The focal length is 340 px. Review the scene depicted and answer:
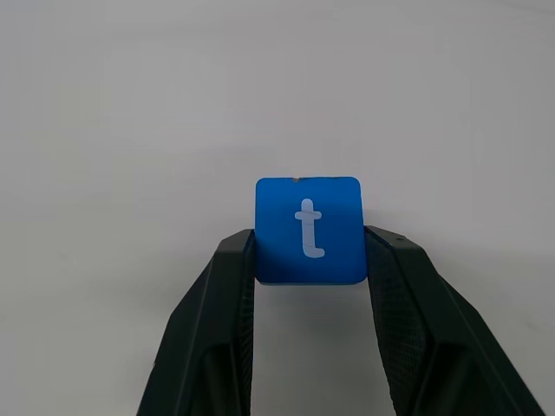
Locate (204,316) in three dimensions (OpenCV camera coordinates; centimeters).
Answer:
(-1.3, 2.0, 6.3)

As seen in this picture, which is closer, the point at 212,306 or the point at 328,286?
the point at 212,306

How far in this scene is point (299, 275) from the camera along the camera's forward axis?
9.2 cm

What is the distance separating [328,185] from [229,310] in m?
0.050

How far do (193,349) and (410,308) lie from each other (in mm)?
40

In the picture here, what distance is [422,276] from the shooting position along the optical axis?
2.69 inches

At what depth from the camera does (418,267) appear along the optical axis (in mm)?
71

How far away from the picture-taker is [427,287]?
6.6cm

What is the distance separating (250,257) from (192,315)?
0.074 ft

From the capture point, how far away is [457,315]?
6.2cm

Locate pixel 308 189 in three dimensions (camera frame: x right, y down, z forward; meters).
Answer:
(0.010, -0.005, 0.099)

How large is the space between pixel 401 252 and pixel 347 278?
0.066 feet

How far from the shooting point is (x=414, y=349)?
0.063m

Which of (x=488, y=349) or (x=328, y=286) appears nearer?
(x=488, y=349)

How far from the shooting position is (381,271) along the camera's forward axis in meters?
0.081

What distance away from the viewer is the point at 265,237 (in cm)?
9.5

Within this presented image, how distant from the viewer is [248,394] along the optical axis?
0.071 m

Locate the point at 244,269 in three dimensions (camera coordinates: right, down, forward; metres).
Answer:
(-0.006, 0.013, 0.073)

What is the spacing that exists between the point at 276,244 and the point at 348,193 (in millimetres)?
25

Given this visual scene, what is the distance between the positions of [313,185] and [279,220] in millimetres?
15
